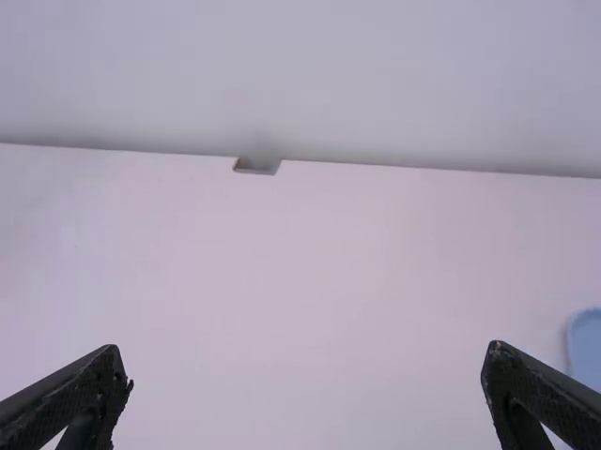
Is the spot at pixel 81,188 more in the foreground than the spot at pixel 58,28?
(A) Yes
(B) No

B

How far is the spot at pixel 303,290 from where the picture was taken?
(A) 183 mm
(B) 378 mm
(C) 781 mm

B

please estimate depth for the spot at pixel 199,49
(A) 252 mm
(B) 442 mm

B

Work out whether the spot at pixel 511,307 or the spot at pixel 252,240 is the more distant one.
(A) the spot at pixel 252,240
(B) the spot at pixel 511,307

A

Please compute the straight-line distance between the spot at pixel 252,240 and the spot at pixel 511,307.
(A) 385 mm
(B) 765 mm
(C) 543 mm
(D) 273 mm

D

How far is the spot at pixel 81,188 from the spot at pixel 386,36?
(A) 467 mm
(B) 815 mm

A

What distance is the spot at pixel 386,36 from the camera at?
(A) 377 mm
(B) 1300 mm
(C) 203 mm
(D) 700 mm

A

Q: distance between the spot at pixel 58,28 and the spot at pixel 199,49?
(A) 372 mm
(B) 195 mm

B

